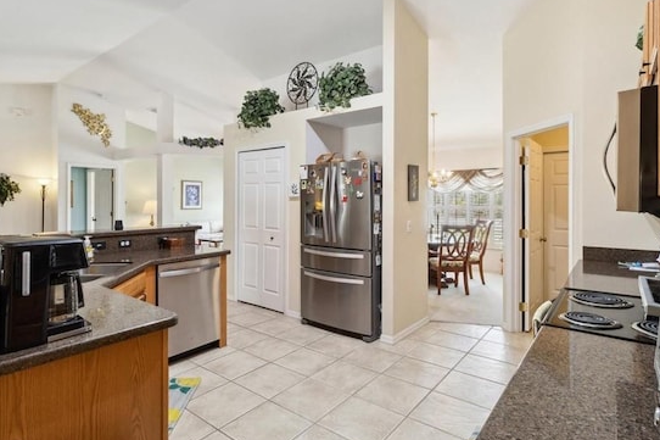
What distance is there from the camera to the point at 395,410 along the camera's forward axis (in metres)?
2.38

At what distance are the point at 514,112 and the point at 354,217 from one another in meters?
1.89

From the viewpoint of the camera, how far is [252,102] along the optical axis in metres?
4.38

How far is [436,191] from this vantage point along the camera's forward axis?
8.17 m

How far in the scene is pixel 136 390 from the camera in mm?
1323

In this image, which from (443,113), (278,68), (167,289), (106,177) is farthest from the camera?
(106,177)

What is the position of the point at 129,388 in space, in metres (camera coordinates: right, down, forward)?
(-0.70, 0.58, 1.30)

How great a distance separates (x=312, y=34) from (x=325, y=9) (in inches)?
19.1

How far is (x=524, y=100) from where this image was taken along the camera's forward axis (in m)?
3.52

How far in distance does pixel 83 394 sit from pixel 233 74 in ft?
16.6

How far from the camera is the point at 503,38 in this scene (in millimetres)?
3829

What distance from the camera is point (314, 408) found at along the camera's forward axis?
2.39 meters

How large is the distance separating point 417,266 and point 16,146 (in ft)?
23.0

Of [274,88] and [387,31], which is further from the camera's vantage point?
[274,88]

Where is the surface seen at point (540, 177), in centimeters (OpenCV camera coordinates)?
(235, -48, 419)

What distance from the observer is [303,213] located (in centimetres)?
395

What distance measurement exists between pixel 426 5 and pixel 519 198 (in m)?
2.06

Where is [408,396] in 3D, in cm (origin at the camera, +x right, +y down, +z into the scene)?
(52, 118, 254)

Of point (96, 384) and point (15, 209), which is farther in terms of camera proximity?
point (15, 209)

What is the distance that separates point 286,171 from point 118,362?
317cm

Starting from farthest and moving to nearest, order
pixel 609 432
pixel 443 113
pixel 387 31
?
pixel 443 113 → pixel 387 31 → pixel 609 432

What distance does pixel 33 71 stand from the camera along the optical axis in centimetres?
545

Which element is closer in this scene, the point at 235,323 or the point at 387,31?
the point at 387,31
